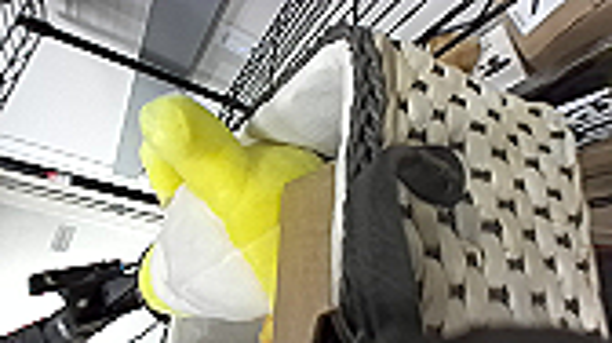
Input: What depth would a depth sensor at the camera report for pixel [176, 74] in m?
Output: Seen from the camera, pixel [176, 74] lies at a depth of 0.861 metres.
